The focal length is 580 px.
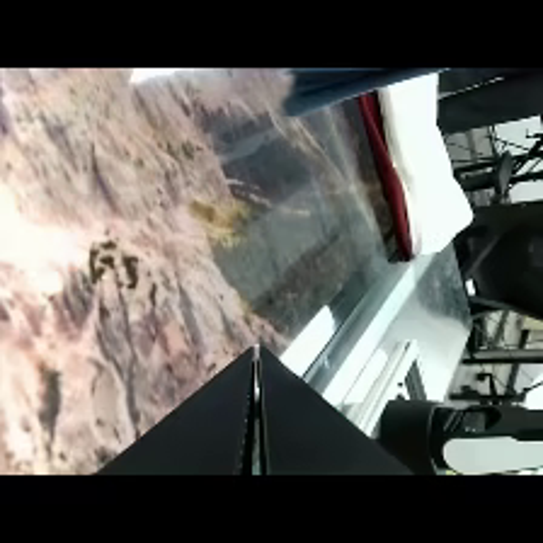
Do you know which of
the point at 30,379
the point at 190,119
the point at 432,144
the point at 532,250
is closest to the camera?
the point at 30,379

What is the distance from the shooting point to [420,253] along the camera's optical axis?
97.2 centimetres

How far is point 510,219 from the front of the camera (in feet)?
6.668

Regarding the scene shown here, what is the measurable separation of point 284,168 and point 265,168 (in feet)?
0.138

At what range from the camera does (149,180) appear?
54.2cm

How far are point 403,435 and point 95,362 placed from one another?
47.5 cm

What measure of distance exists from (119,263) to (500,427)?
1.658ft

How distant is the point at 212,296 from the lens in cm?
60.1

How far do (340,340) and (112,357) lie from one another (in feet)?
1.289

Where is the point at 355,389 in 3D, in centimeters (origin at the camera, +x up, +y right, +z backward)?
(-15.0, 14.1, -80.6)

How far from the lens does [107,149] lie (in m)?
0.505

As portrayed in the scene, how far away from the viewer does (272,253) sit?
0.696 metres

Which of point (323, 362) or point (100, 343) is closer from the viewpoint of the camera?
point (100, 343)

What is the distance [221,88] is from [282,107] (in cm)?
12.2

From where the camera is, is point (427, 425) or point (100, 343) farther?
point (427, 425)

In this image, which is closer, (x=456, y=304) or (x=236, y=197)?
(x=236, y=197)

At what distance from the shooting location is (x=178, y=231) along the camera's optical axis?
0.568 meters

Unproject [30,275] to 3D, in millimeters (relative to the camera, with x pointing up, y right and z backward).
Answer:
(4, -167, -436)

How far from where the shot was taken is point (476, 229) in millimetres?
2087

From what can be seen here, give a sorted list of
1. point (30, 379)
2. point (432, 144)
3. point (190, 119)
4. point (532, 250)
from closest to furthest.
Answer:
1. point (30, 379)
2. point (190, 119)
3. point (432, 144)
4. point (532, 250)

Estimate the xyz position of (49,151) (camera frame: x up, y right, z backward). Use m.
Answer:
(0.102, -0.160, -0.458)

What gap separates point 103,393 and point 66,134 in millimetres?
214

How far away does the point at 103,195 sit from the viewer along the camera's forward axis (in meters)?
0.497
